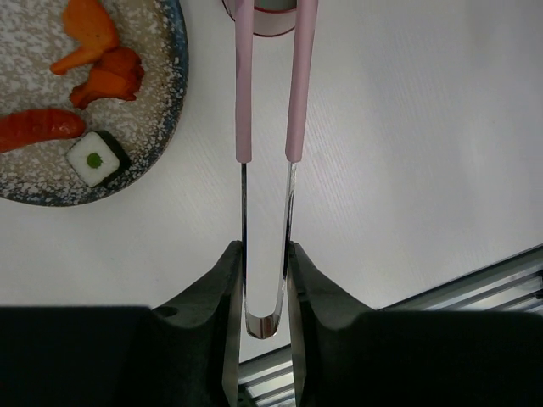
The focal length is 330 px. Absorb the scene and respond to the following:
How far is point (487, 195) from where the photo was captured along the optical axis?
0.371 m

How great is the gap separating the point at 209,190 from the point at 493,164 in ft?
1.018

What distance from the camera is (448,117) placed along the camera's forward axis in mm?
338

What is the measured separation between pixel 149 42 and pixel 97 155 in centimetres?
11.0

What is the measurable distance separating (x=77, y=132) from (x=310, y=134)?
0.712ft

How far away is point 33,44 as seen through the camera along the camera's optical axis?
28.4 cm

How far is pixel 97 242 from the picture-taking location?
1.175ft

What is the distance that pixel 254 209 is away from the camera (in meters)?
0.358

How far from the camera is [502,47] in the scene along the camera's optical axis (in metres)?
0.319

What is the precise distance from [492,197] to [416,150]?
114mm

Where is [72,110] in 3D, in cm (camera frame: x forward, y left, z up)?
(30.4, 18.6, 8.9)

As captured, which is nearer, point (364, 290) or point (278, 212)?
point (278, 212)

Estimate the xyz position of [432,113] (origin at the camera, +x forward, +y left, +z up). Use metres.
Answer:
(0.336, -0.163, 0.096)

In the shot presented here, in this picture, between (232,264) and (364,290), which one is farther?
(364,290)

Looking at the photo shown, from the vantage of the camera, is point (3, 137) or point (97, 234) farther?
point (97, 234)

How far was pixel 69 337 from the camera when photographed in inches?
1.25

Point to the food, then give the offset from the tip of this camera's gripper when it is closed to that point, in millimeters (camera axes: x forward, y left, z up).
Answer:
(97, 76), offset (124, 144, 128)

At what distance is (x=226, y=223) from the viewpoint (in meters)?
0.361
